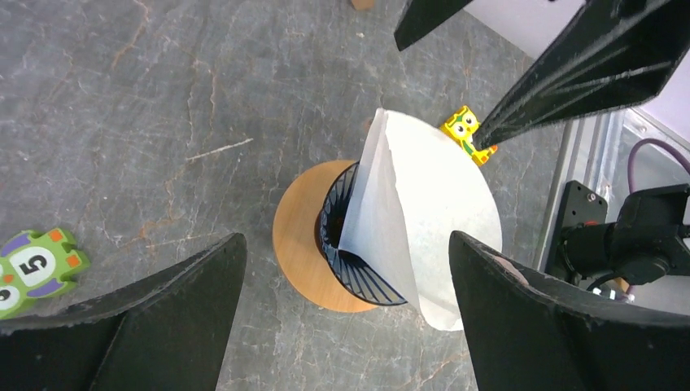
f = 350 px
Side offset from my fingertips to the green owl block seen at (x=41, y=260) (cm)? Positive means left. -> 24.0
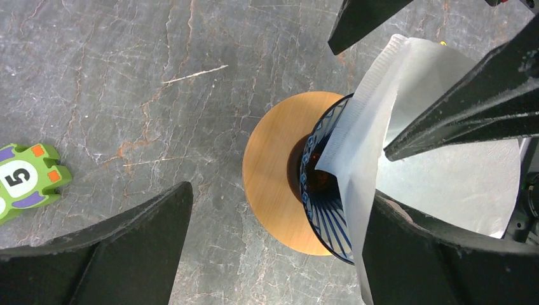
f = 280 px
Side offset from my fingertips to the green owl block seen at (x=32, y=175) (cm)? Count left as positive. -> 19.7
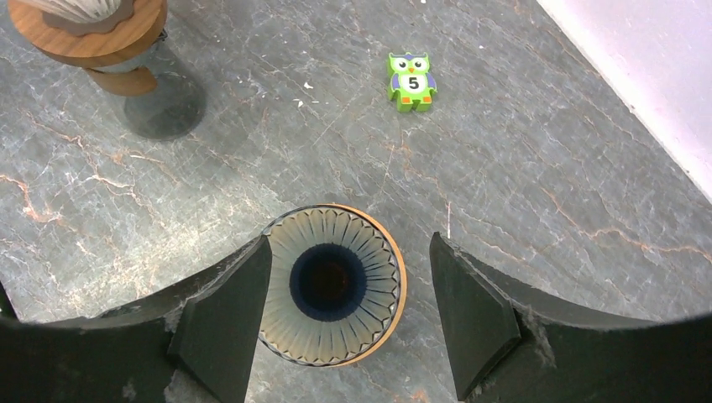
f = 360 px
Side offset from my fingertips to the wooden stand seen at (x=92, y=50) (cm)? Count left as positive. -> 17.8
